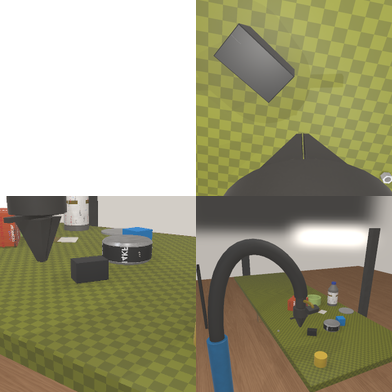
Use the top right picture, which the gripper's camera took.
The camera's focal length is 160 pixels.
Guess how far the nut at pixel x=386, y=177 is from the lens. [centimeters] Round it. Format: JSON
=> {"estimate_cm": 17}
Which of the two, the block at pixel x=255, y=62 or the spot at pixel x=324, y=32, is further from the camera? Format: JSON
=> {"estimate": "spot at pixel x=324, y=32"}
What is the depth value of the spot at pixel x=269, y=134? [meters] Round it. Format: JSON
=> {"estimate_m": 0.16}
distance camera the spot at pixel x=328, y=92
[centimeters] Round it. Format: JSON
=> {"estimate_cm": 14}
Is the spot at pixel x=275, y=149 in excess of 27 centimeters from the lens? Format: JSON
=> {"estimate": false}
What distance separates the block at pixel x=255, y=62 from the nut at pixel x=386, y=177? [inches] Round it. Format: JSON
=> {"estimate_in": 7}
